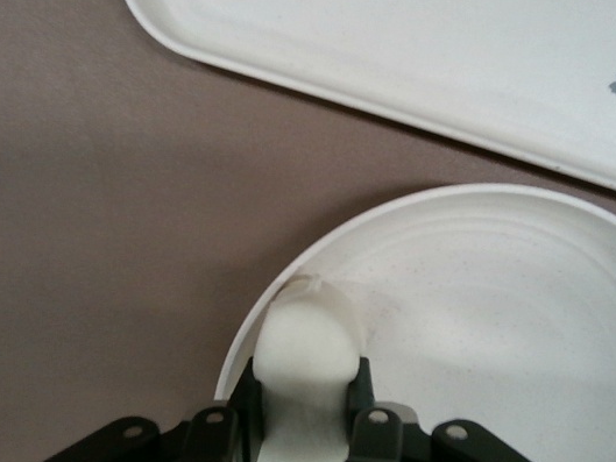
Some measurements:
Q1. If you measured from the camera, would point (x=121, y=388) or point (x=413, y=2) be closer?
A1. point (x=413, y=2)

Q2. camera to point (x=282, y=350) distance pls
Answer in inches.
A2. 5 inches

Q3. How long would a straight line from point (x=121, y=388) to point (x=26, y=153) be (inches)?
A3. 4 inches

Q4. How much distance separates the camera from point (x=504, y=392) (inches)?
A4. 7 inches

Q5. Give me the depth of point (x=2, y=361). Answer in inches.
A5. 7 inches

Q6. depth of point (x=510, y=375)
Answer in inches.
A6. 7 inches

